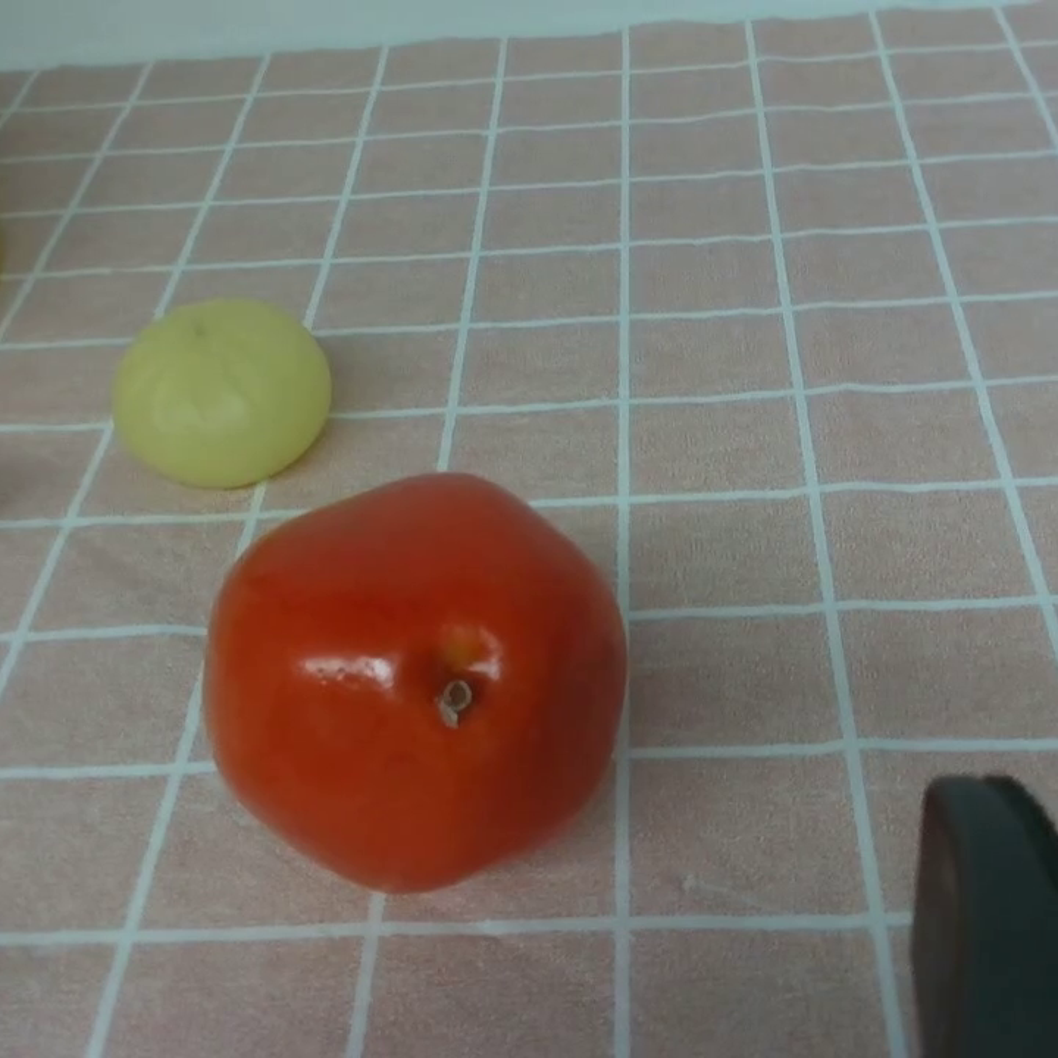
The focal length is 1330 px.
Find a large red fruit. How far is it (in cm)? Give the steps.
Pixel: (418, 629)
Endpoints: (215, 756), (618, 613)
Apparent size = √((618 − 215)² + (756 − 613)²) = 428 px
Actual size ≈ 7.7 cm
Distance = focal length × actual size / apparent size = 1330 × 7.7 / 428 = 23.9 cm
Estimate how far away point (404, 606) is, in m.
0.221
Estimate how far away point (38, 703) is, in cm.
31.0
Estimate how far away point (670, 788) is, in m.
0.281
